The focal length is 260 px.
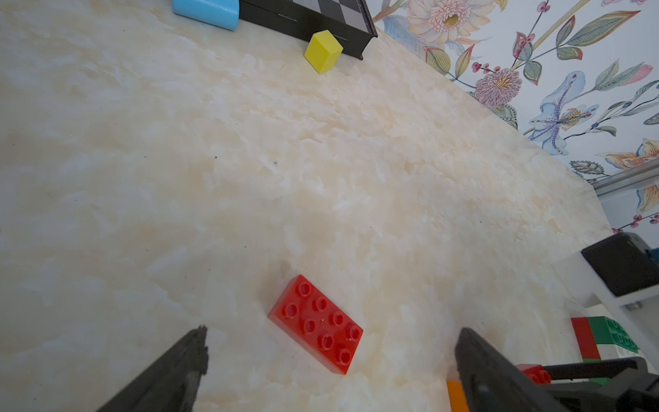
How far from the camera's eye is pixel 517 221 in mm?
407

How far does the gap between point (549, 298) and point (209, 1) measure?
1.775 ft

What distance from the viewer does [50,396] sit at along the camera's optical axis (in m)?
0.13

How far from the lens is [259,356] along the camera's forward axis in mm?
175

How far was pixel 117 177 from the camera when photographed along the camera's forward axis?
0.17 metres

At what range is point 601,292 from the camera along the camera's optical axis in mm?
150

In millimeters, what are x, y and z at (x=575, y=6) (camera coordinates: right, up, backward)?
(393, 298, -396)

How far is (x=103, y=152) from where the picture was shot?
0.17m

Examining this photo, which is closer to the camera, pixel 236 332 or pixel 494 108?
pixel 236 332

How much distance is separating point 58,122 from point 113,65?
6.0 cm

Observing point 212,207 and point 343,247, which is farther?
point 343,247

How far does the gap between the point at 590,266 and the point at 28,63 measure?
0.39 m

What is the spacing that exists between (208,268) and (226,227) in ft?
0.10

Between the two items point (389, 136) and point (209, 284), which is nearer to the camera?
point (209, 284)

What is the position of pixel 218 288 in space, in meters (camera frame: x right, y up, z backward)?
(-0.076, -0.052, -0.178)

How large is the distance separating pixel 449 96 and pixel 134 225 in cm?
49.7

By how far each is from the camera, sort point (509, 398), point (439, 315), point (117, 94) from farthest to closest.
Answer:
point (439, 315), point (117, 94), point (509, 398)

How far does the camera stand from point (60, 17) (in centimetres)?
19.5

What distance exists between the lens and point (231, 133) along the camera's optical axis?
8.92 inches

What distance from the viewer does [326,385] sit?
0.613 feet

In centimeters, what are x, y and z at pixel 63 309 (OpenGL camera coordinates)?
(-14.2, -5.2, -14.0)

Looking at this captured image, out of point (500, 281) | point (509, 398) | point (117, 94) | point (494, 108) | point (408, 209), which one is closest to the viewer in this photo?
point (509, 398)

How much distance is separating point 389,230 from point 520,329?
8.17 inches
